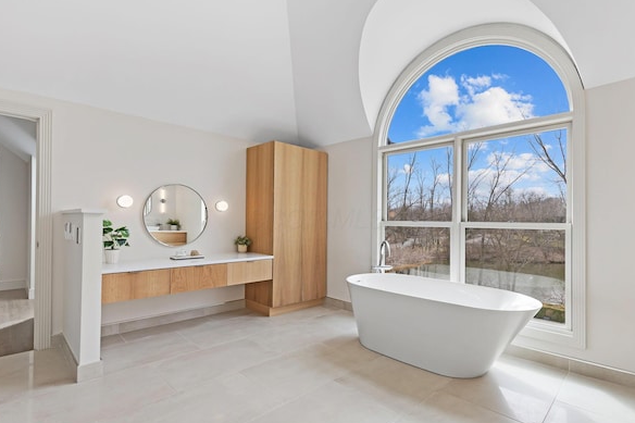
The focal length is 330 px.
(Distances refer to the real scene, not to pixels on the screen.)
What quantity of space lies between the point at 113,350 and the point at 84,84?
7.89 feet

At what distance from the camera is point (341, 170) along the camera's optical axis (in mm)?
4412

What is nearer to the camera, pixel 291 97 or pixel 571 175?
pixel 571 175

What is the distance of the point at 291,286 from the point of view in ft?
13.5

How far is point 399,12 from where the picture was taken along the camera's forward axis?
3.16 meters

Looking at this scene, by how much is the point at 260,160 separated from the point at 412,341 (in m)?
2.72

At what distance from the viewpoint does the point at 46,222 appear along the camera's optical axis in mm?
2934

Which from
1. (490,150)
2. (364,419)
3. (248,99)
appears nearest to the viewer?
(364,419)

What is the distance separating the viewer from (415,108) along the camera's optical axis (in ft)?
12.5

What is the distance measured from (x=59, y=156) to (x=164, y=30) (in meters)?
1.47

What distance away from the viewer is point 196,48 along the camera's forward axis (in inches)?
125

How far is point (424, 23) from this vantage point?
3290 millimetres

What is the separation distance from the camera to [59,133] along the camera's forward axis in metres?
3.01

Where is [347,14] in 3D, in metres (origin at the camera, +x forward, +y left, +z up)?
(3.15, -0.28, 1.85)

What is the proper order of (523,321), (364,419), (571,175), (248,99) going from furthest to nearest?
1. (248,99)
2. (571,175)
3. (523,321)
4. (364,419)

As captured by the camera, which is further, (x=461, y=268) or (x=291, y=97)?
(x=291, y=97)

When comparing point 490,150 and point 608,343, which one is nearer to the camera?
point 608,343

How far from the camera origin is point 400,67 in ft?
12.4

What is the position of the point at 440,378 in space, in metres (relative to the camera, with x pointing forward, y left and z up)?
(2.44, -0.92, -1.25)

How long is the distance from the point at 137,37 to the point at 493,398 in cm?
394

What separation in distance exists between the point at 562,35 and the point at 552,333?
2.32m

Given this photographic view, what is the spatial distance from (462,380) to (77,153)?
3.82 metres

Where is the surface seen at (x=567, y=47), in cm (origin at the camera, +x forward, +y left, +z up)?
(263, -196, 129)
